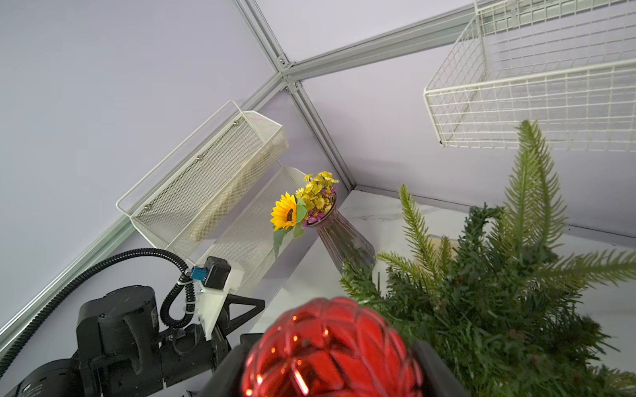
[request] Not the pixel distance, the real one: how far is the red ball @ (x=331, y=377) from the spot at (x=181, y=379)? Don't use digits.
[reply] Thirty-seven centimetres
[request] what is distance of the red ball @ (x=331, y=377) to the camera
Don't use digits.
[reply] Seven centimetres
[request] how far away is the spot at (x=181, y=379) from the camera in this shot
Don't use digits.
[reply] Thirty-four centimetres
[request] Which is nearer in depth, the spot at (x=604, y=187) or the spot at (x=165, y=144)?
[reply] The spot at (x=604, y=187)
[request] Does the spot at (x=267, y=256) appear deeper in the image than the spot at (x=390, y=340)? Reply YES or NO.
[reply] YES
